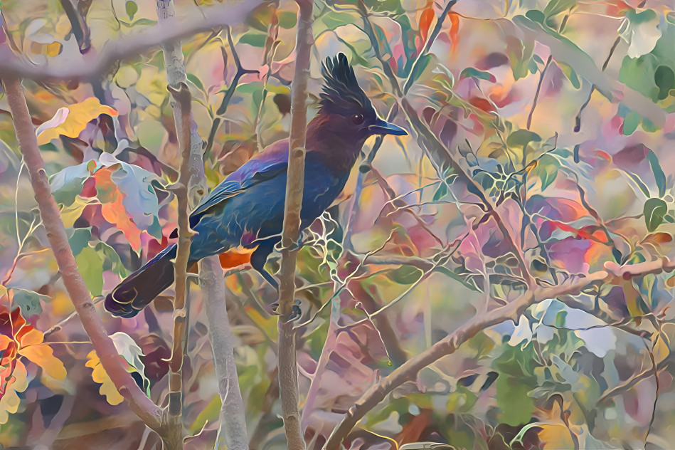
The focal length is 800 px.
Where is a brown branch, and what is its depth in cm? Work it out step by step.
Location: (469, 181)
Opposite edges: (401, 101), (533, 283)
Apparent span = √((533 − 401)² + (283 − 101)²) = 225 px
Physical span ≈ 19.2 cm
Depth = focal length × physical span ÷ apparent span = 800 × 19.2 ÷ 225 = 68.3 cm
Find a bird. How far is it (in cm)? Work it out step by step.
Location: (267, 189)
Opposite edges: (115, 315), (371, 104)
Apparent span = √((371 − 115)² + (315 − 104)²) = 332 px
Physical span ≈ 25.8 cm
Depth = focal length × physical span ÷ apparent span = 800 × 25.8 ÷ 332 = 62.2 cm
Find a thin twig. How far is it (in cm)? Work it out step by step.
Location: (593, 87)
Opposite edges: (574, 132), (619, 36)
Apparent span = √((619 − 574)² + (132 − 36)²) = 106 px
Physical span ≈ 9.1 cm
Depth = focal length × physical span ÷ apparent span = 800 × 9.1 ÷ 106 = 68.7 cm
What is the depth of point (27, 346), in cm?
66.5
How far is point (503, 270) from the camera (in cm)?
67.5
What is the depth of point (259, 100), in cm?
68.7
